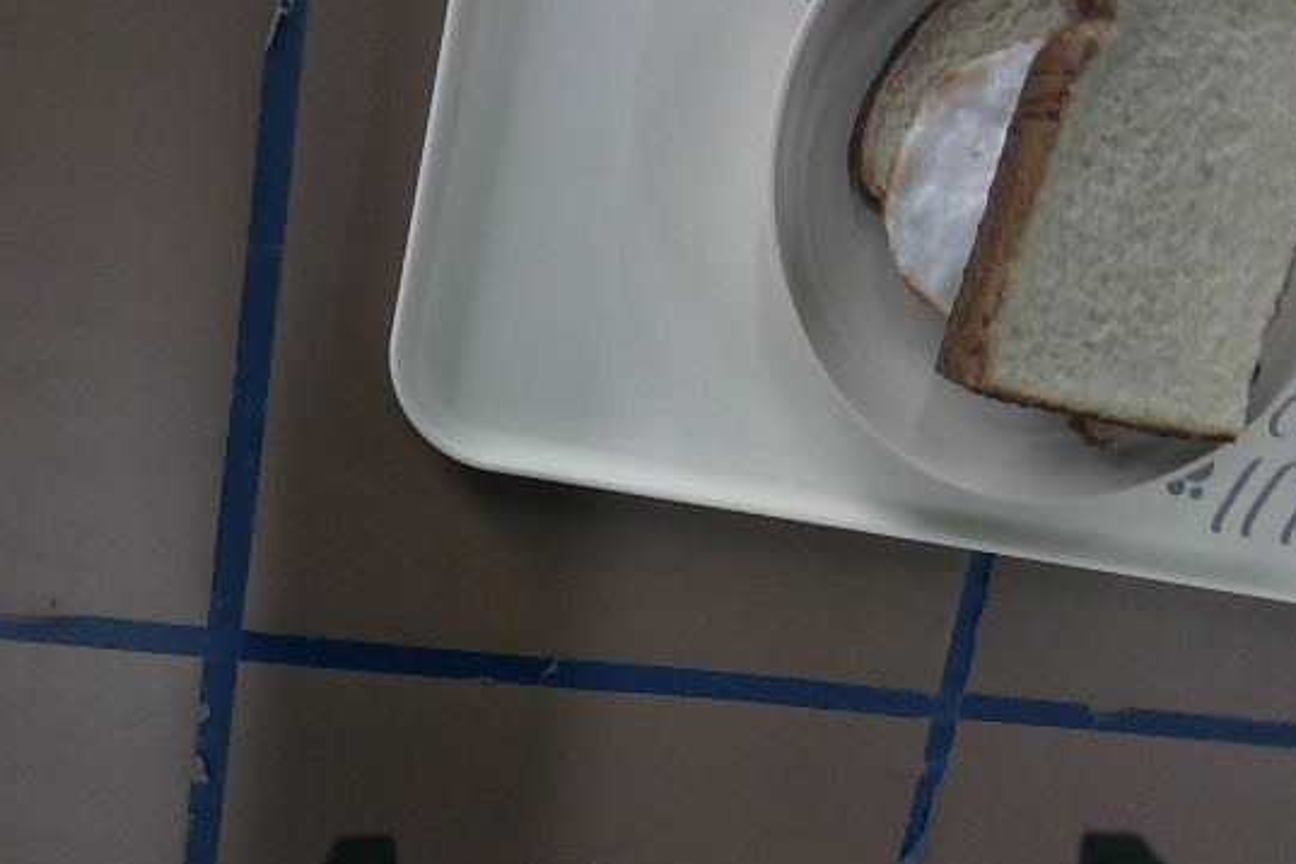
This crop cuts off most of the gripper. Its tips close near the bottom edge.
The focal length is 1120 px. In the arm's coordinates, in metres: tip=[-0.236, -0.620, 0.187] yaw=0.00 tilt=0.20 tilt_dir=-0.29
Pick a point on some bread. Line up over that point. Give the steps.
Bread: pixel (1157, 191)
Spot straight below the gripper: (565, 542)
Offset right in the picture ~ 0.160 m
Offset up in the picture ~ 0.101 m
Picture right, in the arm's axes = (cos(yaw), sin(yaw)) = (cos(0.00), sin(0.00)) = (1.000, 0.000)
Picture up, in the arm's axes = (-sin(yaw), cos(yaw)) = (0.000, 1.000)
Move = offset right * picture right + offset up * picture up = 0.160 * (1.000, 0.000) + 0.101 * (0.000, 1.000) = (0.160, 0.101) m
Target = tip + move = (-0.236, -0.620) + (0.160, 0.101) = (-0.076, -0.519) m
Length of the move = sqrt(0.160**2 + 0.101**2) = 0.189 m
Lined up already (within 0.02 m)? 0.189 >= 0.02, so no
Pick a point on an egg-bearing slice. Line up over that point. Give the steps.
Egg-bearing slice: pixel (949, 155)
Spot straight below the gripper: (565, 542)
Offset right in the picture ~ 0.112 m
Offset up in the picture ~ 0.113 m
Picture right, in the arm's axes = (cos(yaw), sin(yaw)) = (cos(0.00), sin(0.00)) = (1.000, 0.000)
Picture up, in the arm's axes = (-sin(yaw), cos(yaw)) = (0.000, 1.000)
Move = offset right * picture right + offset up * picture up = 0.112 * (1.000, 0.000) + 0.113 * (0.000, 1.000) = (0.112, 0.113) m
Target = tip + move = (-0.236, -0.620) + (0.112, 0.113) = (-0.124, -0.507) m
Length of the move = sqrt(0.112**2 + 0.113**2) = 0.159 m
Lined up already (within 0.02 m)? 0.159 >= 0.02, so no
